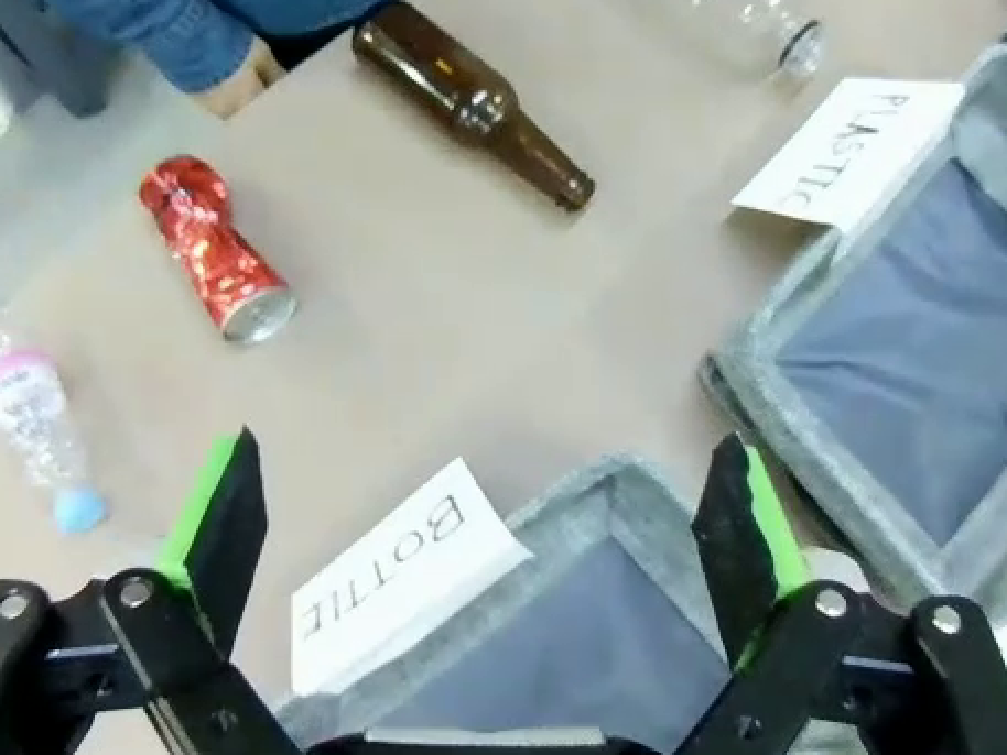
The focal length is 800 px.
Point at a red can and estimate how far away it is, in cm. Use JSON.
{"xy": [243, 293], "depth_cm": 46.8}
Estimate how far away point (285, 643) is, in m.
0.437
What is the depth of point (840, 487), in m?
0.331
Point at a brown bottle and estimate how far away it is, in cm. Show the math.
Location: (430, 67)
Endpoints: (454, 135), (503, 78)
Span in pixels = sqrt((503 - 454)^2 + (135 - 78)^2) = 75 px
True span: about 4.7 cm
Distance = focal length * true span / span in pixels = 800 * 4.7 / 75 = 50.1 cm
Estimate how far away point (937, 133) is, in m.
0.379
